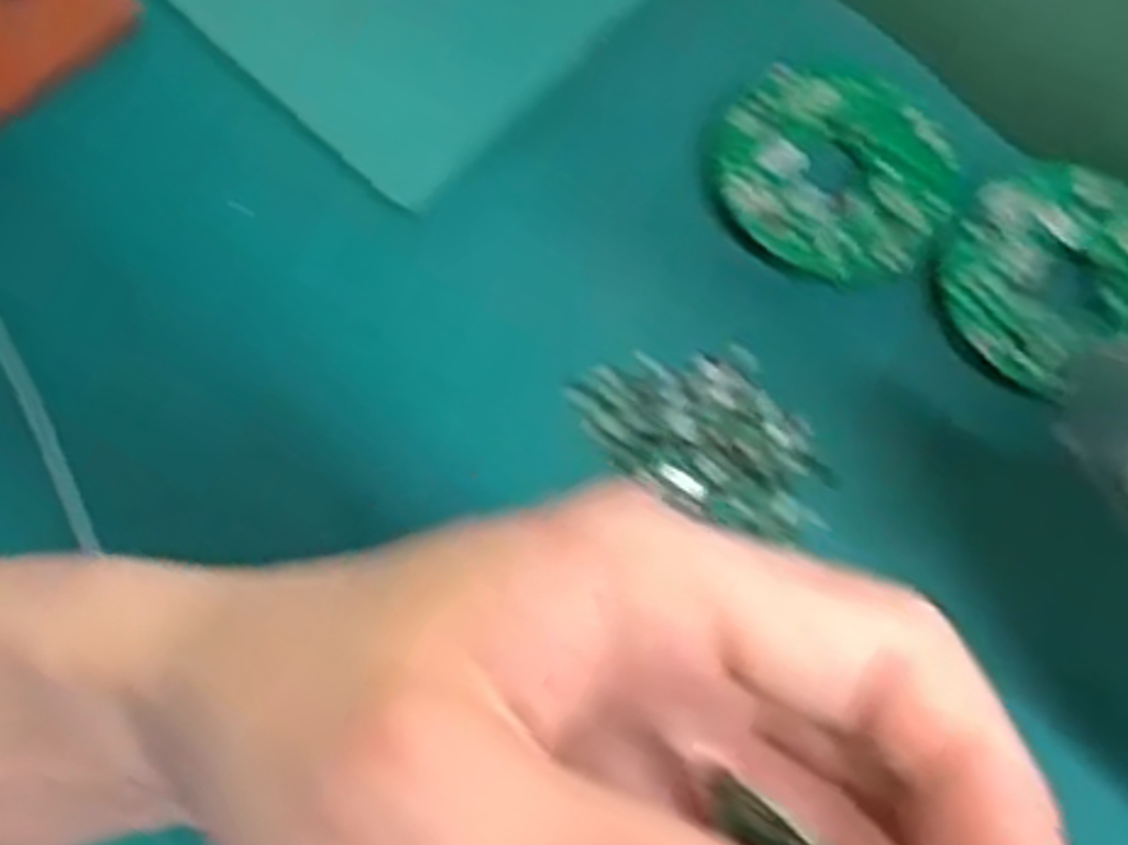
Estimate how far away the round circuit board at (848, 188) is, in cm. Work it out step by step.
Opposite edges: (706, 174), (960, 174)
Actual span ≈ 7.2 cm
Span in the image = 960 - 706 = 254 px
Focal length ≈ 1470 px
Depth = focal length * actual span / span in the image = 1470 * 7.2 / 254 = 41.7 cm
